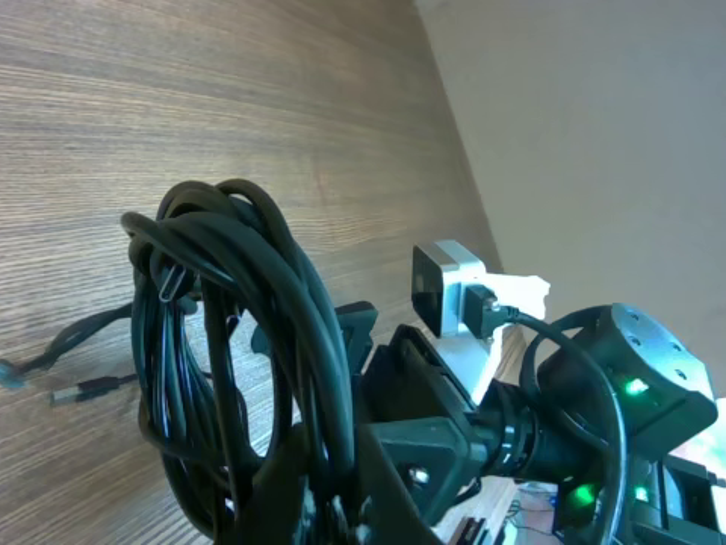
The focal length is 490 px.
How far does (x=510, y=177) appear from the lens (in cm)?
86.4

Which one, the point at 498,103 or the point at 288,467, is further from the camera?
the point at 498,103

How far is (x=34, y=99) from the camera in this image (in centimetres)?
27.8

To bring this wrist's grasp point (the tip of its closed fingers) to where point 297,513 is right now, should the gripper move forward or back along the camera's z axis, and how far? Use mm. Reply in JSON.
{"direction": "back", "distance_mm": 35}

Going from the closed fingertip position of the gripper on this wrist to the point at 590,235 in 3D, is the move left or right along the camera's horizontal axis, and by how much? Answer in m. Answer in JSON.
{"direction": "right", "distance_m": 0.375}

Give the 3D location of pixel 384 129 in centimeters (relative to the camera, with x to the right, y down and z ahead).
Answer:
(2.8, -18.8, 65.0)

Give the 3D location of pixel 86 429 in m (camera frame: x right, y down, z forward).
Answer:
(-0.151, 0.086, 0.258)

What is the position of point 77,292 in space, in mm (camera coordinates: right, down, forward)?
(-164, 12, 272)

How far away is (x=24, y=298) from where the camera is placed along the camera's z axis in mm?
248

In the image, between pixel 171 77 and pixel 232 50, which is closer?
pixel 171 77

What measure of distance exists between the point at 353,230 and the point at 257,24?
0.740ft

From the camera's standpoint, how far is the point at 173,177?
34.8 centimetres

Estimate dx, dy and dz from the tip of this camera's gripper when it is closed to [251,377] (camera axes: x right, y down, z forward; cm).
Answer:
(-7.7, 4.5, 26.8)

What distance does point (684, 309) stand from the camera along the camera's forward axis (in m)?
0.769

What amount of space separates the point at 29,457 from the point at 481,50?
87.0cm

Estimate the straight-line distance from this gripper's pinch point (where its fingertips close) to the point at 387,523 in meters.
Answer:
0.038

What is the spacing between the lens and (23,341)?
243 mm

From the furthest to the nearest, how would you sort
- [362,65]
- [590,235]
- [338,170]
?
[590,235], [362,65], [338,170]

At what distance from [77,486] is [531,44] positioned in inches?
34.15

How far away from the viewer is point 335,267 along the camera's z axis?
481mm

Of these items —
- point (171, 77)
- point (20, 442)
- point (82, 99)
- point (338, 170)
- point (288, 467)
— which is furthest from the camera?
point (338, 170)

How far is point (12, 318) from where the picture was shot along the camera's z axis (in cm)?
24.2

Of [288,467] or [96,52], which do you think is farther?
[96,52]

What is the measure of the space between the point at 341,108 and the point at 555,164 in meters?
0.430

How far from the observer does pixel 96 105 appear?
31.1 centimetres

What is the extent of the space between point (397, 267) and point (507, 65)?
47.8 centimetres

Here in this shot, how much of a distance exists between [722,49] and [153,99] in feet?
2.517
